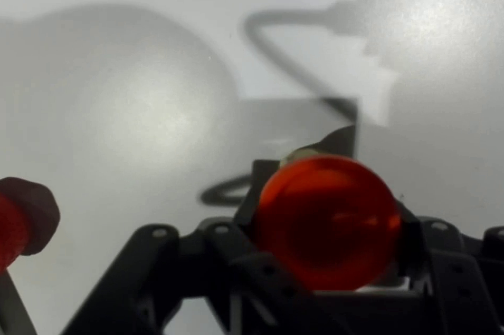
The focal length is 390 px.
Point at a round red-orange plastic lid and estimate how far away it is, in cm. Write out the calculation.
Location: (327, 220)
Endpoints: (274, 175), (386, 267)
Size in pixels = √((386 − 274)² + (267 − 175)²) = 145 px
Physical size ≈ 5.2 cm
Distance from the camera = focal length × physical size / size in pixels = 390 × 5.2 / 145 = 14.0 cm
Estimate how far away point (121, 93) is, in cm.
19.6
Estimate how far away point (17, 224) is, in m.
0.20
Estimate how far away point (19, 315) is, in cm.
23.0
